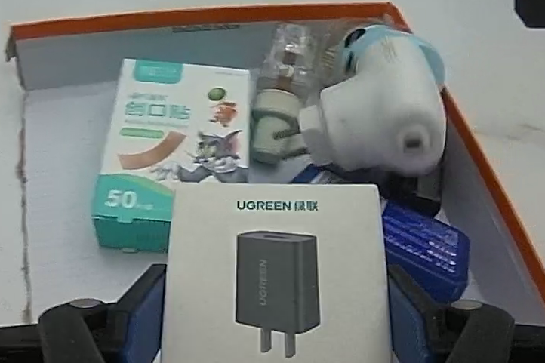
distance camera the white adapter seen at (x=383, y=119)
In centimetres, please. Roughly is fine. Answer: approx. 25 cm
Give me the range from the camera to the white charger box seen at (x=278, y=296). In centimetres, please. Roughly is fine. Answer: approx. 14 cm
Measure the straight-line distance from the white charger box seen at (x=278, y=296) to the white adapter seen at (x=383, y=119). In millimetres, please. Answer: approx. 129 mm
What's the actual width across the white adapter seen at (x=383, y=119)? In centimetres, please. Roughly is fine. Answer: approx. 6 cm
